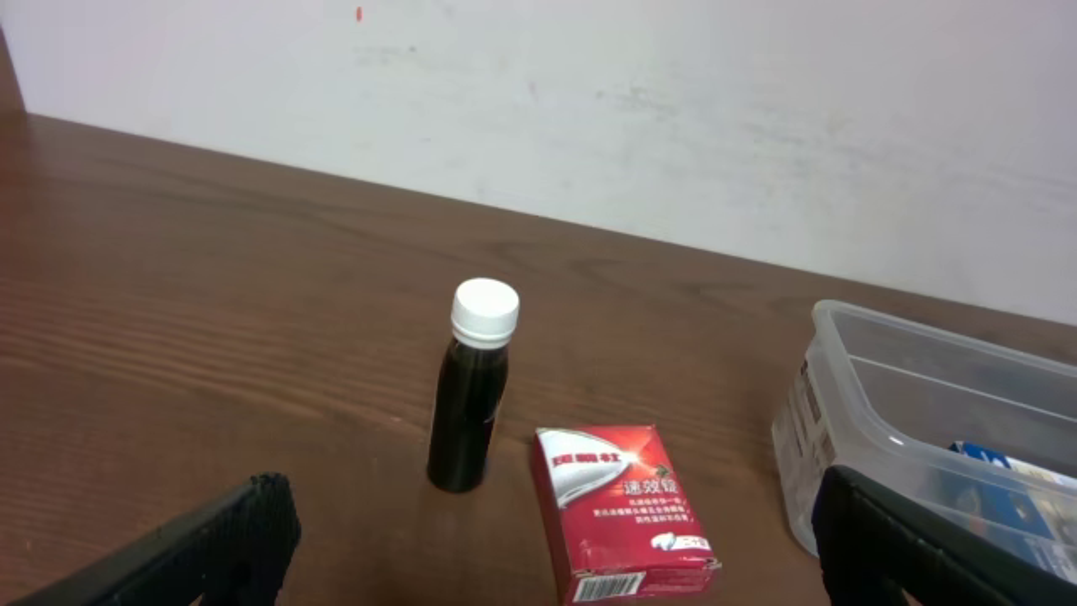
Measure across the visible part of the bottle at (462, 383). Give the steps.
True span ≈ 2.9 cm
Edges: (440, 379), (501, 391)
Span in pixels = √((501 - 440)² + (391 - 379)²) = 62 px
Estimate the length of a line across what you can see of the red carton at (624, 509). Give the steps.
True span ≈ 7.1 cm
Edges: (545, 527), (685, 496)
Span in pixels = √((685 - 545)² + (527 - 496)²) = 143 px
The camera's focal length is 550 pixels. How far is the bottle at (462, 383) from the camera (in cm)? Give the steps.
Distance = focal length · true span / span in pixels = 550 · 2.9 / 62 = 25.7 cm
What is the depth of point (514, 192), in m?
0.583
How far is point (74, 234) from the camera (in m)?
0.407
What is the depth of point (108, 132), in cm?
55.9
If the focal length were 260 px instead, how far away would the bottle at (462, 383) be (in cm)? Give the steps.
Distance = focal length · true span / span in pixels = 260 · 2.9 / 62 = 12.2 cm
